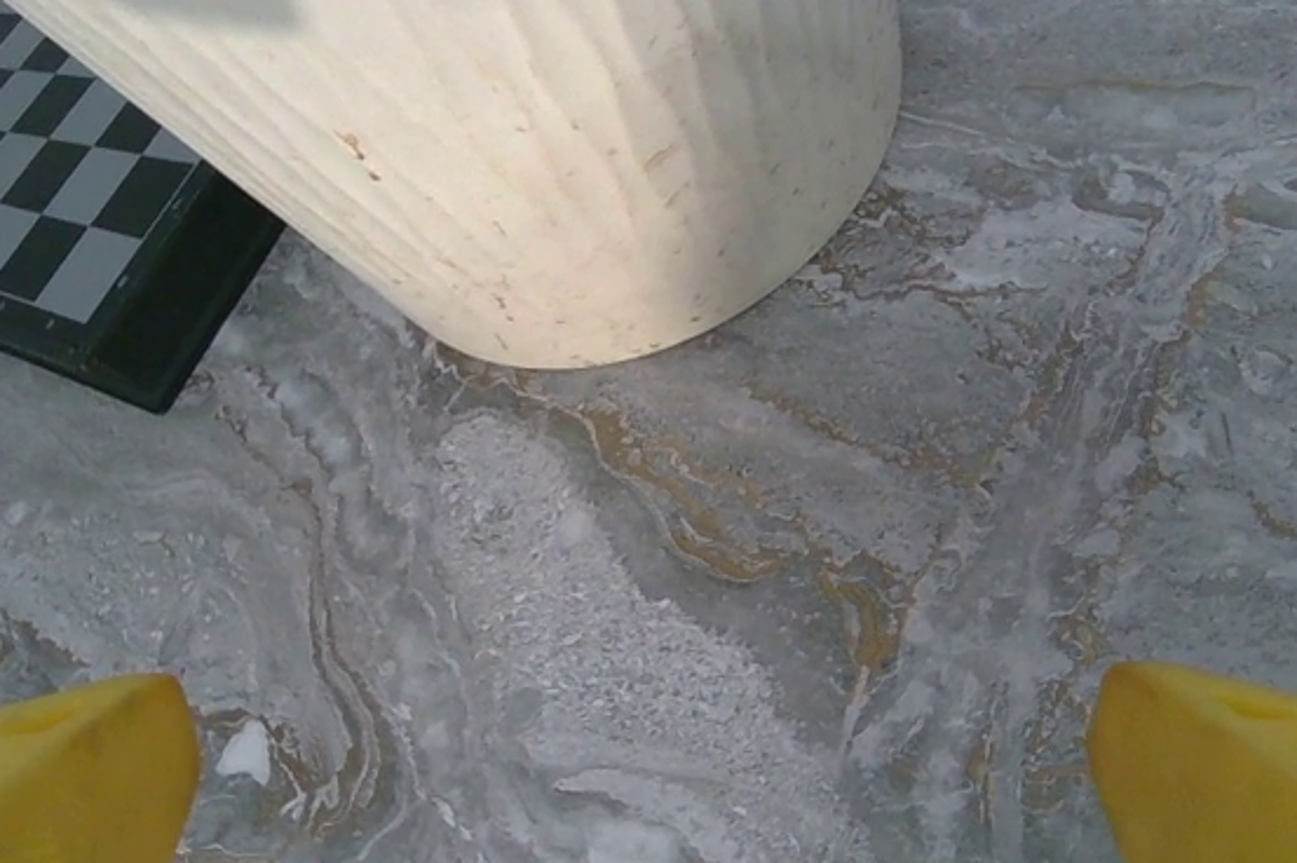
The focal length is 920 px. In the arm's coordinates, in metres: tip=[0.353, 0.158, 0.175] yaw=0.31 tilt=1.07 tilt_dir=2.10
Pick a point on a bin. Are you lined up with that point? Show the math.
Bin: at (538, 64)
Spot straight below the gripper: (883, 855)
Gap right in the picture ≈ -0.024 m
Gap up in the picture ≈ 0.126 m
Picture right, in the arm's axes = (cos(yaw), sin(yaw)) = (cos(0.31), sin(0.31)) = (0.952, 0.305)
Picture up, in the arm's axes = (-sin(yaw), cos(yaw)) = (-0.305, 0.952)
Move = gap right × picture right + gap up × picture up = -0.024 × (0.952, 0.305) + 0.126 × (-0.305, 0.952) = (-0.061, 0.113) m
Target = tip + move = (0.353, 0.158) + (-0.061, 0.113) = (0.292, 0.271) m
Distance to move = √((-0.061)² + 0.113²) = 0.128 m
Lined up (within 0.02 m)? 0.128 ≥ 0.02, so no
